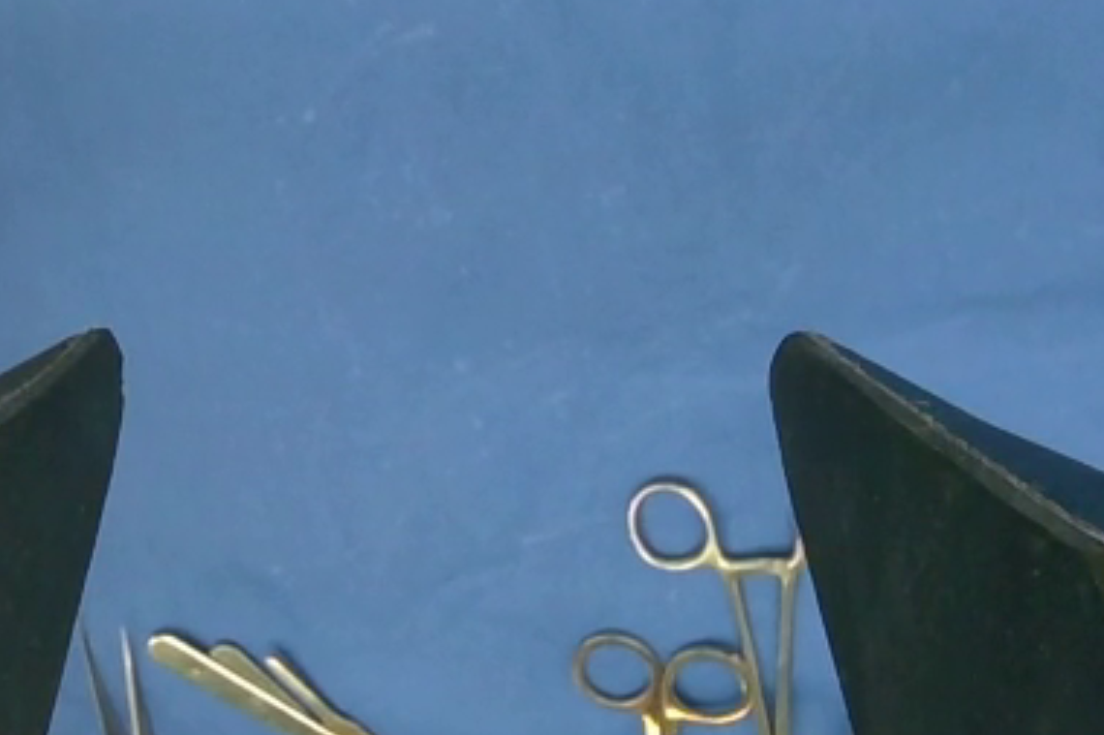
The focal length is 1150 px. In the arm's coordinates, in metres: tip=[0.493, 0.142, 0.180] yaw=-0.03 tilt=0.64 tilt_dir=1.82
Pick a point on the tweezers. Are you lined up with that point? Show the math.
Tweezers: pixel (268, 689)
Spot straight below the gripper: (574, 129)
Offset right in the image ≈ -0.095 m
Offset up in the image ≈ -0.189 m
Image right, in the arm's axes = (cos(yaw), sin(yaw)) = (cos(-0.03), sin(-0.03)) = (1.000, -0.030)
Image up, in the arm's axes = (-sin(yaw), cos(yaw)) = (0.030, 1.000)
Move = offset right × image right + offset up × image up = -0.095 × (1.000, -0.030) + (-0.189) × (0.030, 1.000) = (-0.101, -0.186) m
Goal = tip + move = (0.493, 0.142) + (-0.101, -0.186) = (0.392, -0.044) m
Distance to move = √((-0.101)² + (-0.186)²) = 0.212 m
Lined up (within 0.02 m)? 0.212 ≥ 0.02, so no
